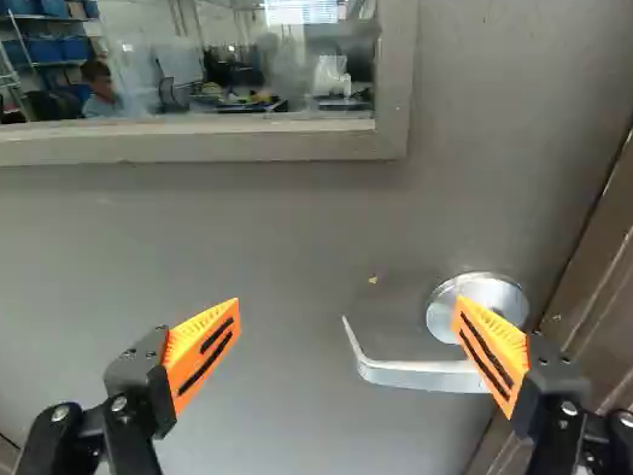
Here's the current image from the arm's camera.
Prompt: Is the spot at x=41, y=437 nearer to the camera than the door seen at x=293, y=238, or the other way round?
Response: spot at x=41, y=437

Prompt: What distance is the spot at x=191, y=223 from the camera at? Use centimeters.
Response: 26.5

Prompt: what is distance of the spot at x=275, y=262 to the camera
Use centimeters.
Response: 27.2

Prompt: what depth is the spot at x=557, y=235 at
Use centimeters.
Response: 21.6

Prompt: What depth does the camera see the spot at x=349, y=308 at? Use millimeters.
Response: 287

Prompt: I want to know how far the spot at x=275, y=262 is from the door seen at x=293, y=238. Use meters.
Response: 0.033

